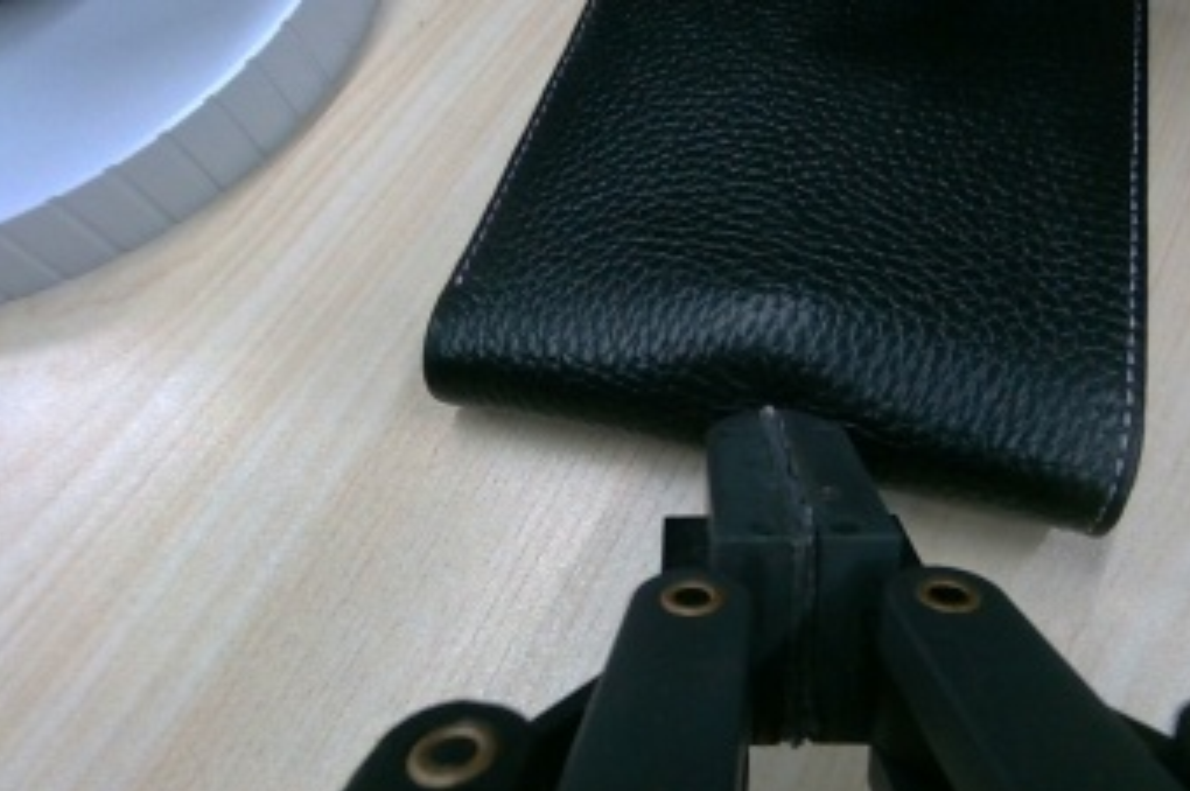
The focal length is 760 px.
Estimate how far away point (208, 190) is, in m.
0.138
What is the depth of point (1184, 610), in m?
0.104
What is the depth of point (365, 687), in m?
0.107
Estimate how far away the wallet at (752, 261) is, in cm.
9.9
